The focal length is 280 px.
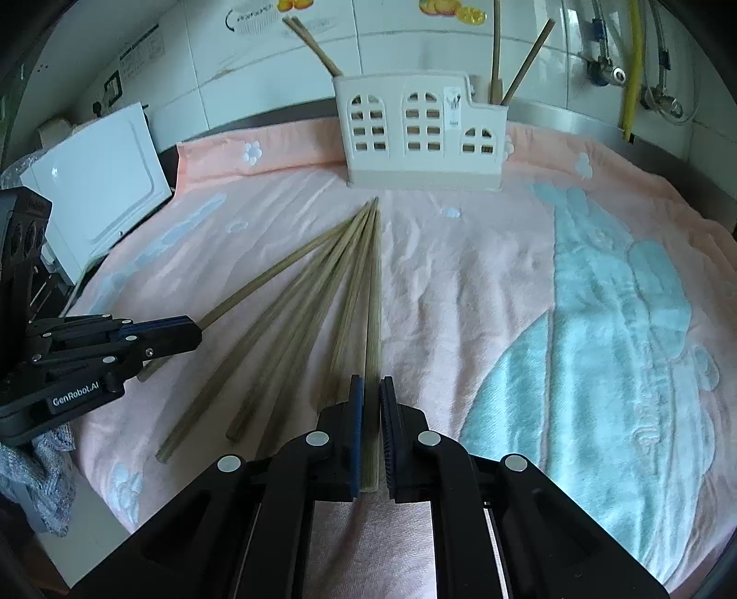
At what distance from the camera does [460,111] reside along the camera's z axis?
231mm

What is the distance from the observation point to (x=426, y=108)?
0.236m

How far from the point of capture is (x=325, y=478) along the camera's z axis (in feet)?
0.217

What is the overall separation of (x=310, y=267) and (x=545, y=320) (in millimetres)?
172

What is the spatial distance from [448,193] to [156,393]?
0.333m

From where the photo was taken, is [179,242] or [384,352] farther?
[179,242]

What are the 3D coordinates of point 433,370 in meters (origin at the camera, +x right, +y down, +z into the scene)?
(0.034, 0.029, 0.141)

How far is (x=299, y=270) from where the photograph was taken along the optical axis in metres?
0.215

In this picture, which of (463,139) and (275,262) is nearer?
(275,262)

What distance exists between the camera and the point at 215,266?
238 mm

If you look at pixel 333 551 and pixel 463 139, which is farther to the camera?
pixel 463 139

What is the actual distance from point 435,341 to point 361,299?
56 mm

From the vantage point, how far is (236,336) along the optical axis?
17.5cm

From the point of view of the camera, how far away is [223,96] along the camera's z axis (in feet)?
1.215

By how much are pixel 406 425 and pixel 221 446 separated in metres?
0.100

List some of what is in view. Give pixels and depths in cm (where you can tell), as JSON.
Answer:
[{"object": "white house-shaped holder", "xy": [424, 134], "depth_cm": 25.9}, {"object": "grey cloth", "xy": [42, 470]}, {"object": "yellow pipe", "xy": [634, 60]}, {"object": "white box-like appliance", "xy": [102, 194]}]

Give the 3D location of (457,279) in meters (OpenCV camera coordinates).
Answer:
(0.062, -0.023, 0.187)

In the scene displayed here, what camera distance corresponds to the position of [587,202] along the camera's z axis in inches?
10.82
